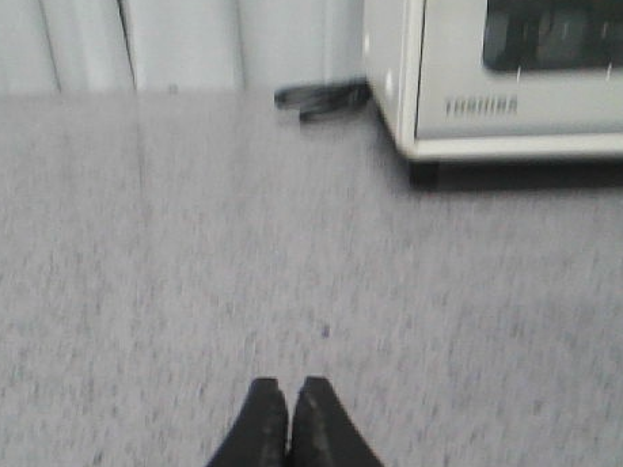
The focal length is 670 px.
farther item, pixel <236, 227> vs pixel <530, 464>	pixel <236, 227>
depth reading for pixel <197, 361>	25.8cm
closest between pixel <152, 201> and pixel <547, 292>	pixel <547, 292>
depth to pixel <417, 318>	28.4cm
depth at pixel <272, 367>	25.4cm
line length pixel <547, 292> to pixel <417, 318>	6.3cm
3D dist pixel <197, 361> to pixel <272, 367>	2.9cm
